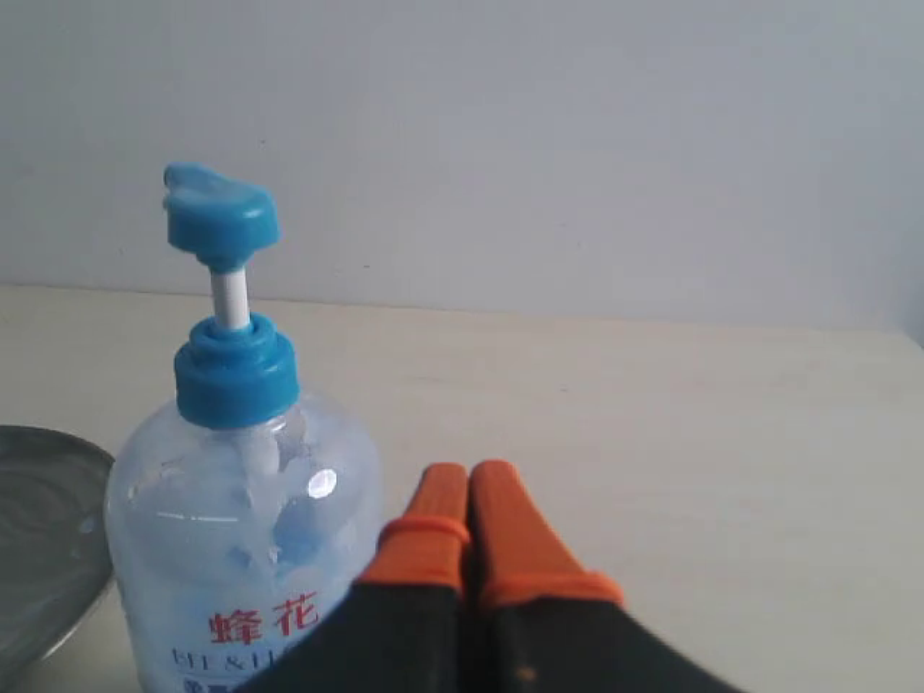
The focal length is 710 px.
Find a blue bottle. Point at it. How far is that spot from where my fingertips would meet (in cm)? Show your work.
Where the fingertips would meet: pixel (469, 519), depth ≈ 12.0 cm
Blue bottle: pixel (238, 534), depth ≈ 20.4 cm
Ahead = object depth - fingertip depth = 20.4 - 12.0 = 8.4 cm
Right of the fingertips ≈ -6.4 cm
Down from the fingertips ≈ 2.8 cm
Total distance = √(ahead² + right² + down²) = √(8.4² + (-6.4)² + 2.8²) = 10.9 cm
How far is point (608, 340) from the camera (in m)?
0.69
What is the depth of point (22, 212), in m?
0.72
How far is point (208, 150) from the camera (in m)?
0.68
